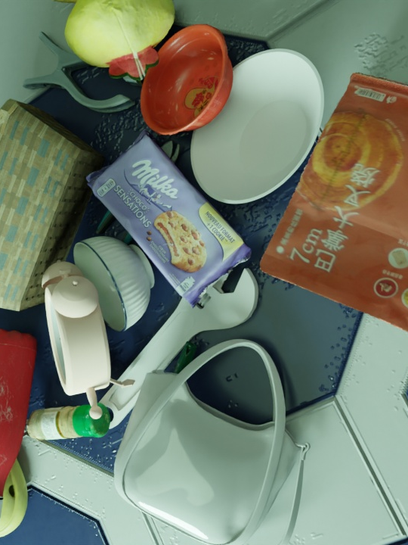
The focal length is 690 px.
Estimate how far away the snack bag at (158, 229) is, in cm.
79.7
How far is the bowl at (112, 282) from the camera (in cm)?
82.6
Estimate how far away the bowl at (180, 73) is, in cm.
79.4
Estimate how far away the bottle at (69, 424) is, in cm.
87.3
